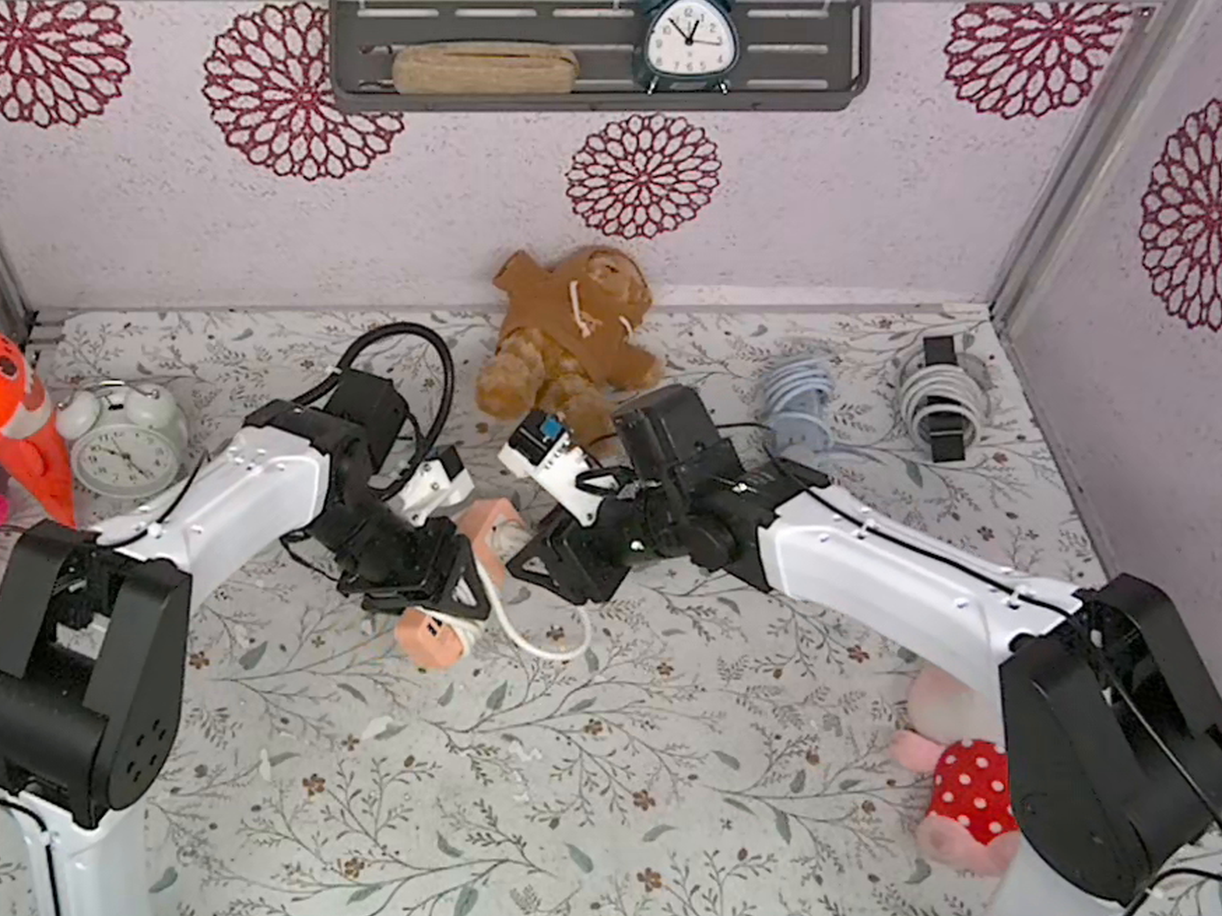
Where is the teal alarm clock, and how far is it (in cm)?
(687, 37), 91.5 cm
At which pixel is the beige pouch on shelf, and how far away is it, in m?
(418, 69), 0.902 m
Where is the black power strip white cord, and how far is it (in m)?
(944, 400), 1.060 m
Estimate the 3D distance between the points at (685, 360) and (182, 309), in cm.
60.3
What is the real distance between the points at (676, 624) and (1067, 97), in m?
0.679
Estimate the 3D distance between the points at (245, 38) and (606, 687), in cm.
70.6
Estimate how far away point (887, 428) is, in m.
1.139
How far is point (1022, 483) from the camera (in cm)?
108.7
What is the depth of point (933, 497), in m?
1.077
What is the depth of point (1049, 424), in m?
1.201
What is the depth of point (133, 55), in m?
1.022
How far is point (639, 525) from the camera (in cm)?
77.1
